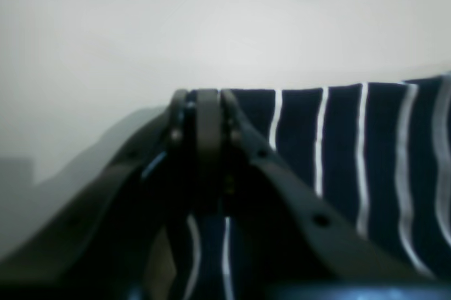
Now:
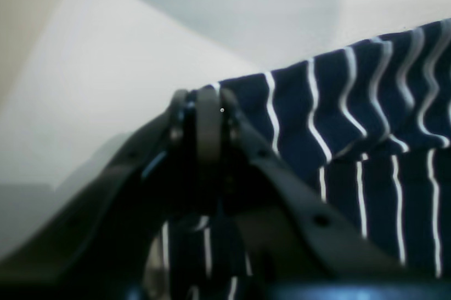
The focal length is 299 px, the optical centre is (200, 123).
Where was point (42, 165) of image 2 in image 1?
out of view
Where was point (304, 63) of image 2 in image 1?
moved
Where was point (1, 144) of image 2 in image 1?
out of view
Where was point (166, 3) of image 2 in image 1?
out of view
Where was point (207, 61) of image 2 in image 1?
out of view
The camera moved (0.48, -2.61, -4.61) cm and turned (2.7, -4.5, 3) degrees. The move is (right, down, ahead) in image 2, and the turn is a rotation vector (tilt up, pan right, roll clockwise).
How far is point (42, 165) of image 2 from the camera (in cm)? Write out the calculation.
In image 1: out of view, so can't triangulate
Estimated depth ≈ 17.0 cm
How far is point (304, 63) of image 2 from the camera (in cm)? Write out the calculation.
In image 1: it moved, so can't triangulate
Estimated depth ≈ 17.1 cm
